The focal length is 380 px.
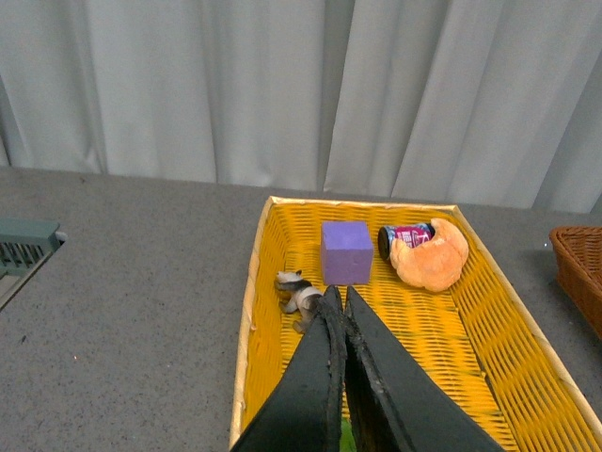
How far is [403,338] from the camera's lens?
0.421m

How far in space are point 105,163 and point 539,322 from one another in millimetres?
734

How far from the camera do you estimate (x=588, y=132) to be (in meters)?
0.616

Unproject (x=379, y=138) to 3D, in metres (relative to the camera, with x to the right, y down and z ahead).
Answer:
(0.132, -0.155, 0.628)

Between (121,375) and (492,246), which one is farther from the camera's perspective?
(492,246)

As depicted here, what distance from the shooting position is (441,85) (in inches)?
21.67

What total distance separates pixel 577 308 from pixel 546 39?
0.373m

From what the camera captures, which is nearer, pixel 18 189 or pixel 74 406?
pixel 74 406

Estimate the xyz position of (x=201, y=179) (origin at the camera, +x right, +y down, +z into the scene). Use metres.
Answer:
(-0.180, -0.096, 0.686)

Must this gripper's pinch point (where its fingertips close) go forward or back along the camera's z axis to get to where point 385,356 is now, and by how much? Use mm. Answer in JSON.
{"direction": "back", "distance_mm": 29}

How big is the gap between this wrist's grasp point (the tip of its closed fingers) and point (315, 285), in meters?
0.378

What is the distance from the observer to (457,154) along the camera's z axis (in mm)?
627

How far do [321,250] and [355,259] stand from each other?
0.049 metres

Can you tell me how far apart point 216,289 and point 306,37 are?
37.5 centimetres

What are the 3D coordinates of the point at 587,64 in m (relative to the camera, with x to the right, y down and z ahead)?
(0.420, -0.244, 0.545)

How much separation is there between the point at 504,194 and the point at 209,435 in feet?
2.032

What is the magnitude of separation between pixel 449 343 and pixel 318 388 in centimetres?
40.0

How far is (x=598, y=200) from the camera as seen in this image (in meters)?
0.682

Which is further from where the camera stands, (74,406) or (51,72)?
(51,72)

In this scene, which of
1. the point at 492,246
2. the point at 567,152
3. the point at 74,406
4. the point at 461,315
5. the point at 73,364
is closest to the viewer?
the point at 74,406

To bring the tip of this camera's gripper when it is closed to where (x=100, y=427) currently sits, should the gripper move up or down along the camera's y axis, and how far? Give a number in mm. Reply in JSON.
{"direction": "down", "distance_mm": 154}

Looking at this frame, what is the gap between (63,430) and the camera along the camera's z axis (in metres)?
0.324

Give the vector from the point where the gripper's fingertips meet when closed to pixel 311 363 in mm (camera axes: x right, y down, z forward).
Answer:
(-8, 6, -31)

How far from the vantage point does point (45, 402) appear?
0.344 m

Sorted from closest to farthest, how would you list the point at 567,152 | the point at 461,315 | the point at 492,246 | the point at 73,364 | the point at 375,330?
the point at 375,330
the point at 73,364
the point at 461,315
the point at 492,246
the point at 567,152

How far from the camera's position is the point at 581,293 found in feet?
1.498

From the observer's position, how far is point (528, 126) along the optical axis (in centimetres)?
59.6
